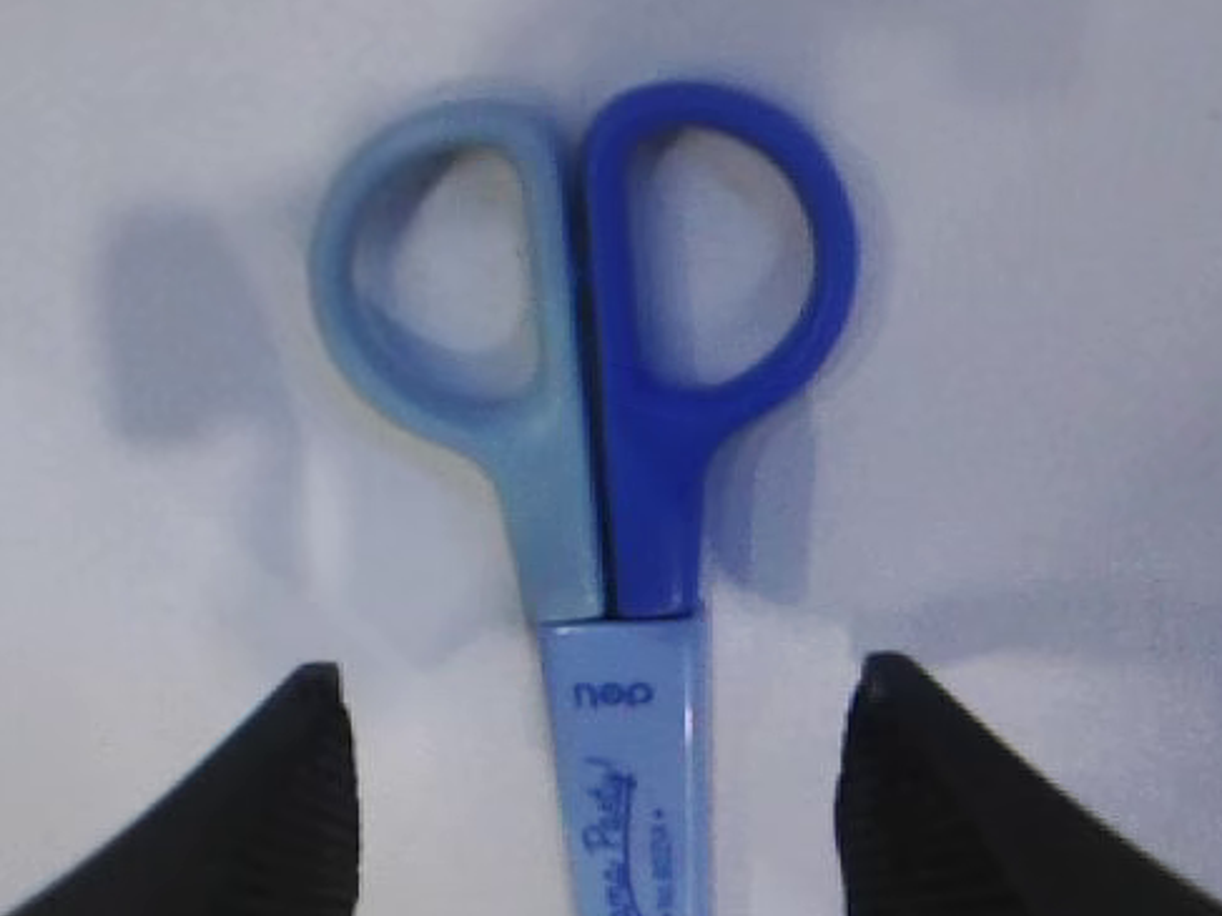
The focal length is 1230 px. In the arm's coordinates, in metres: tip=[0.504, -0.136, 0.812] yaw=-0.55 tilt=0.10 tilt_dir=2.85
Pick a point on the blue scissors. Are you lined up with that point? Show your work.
Blue scissors: at (593, 533)
Where the gripper would land: (598, 625)
Error right in the picture ≈ -0.001 m
Error up in the picture ≈ 0.010 m
Picture right, in the arm's axes = (cos(yaw), sin(yaw)) = (cos(-0.55), sin(-0.55)) = (0.853, -0.523)
Picture up, in the arm's axes = (-sin(yaw), cos(yaw)) = (0.523, 0.853)
Move = error right * picture right + error up * picture up = -0.001 * (0.853, -0.523) + 0.010 * (0.523, 0.853) = (0.004, 0.009) m
Goal = tip + move = (0.504, -0.136) + (0.004, 0.009) = (0.508, -0.127) m
Distance to move = sqrt(0.004^2 + 0.009^2) = 0.010 m
Lined up (within 0.02 m)? 0.010 < 0.02, so yes
